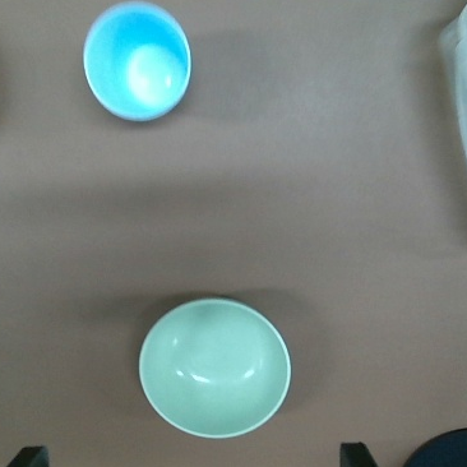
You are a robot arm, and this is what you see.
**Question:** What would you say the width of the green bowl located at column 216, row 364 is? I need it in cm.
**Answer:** ~13.5 cm

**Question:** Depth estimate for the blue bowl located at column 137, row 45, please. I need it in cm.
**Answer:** ~40.8 cm

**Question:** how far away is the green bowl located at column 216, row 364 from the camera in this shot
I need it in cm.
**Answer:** ~48.8 cm

